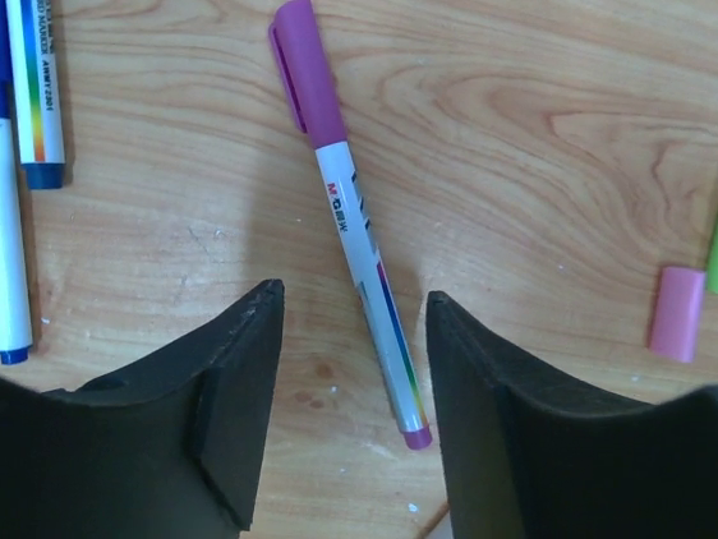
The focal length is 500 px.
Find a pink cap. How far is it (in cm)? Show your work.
Location: (675, 327)
Edge pixels: (669, 358), (685, 269)
Apparent span = √((685 − 669)² + (358 − 269)²) = 90 px
Real span ≈ 3.0 cm
Distance = focal length × real span / apparent span = 500 × 3.0 / 90 = 16.7 cm
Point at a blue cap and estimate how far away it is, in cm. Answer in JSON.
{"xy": [13, 356], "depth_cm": 14.6}
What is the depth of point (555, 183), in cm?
16.3
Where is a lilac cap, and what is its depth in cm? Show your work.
Location: (294, 40)
Edge pixels: (285, 4), (325, 145)
Apparent span = √((325 − 285)² + (145 − 4)²) = 147 px
Real span ≈ 4.1 cm
Distance = focal length × real span / apparent span = 500 × 4.1 / 147 = 13.9 cm
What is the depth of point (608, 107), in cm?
16.2
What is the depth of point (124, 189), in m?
0.15
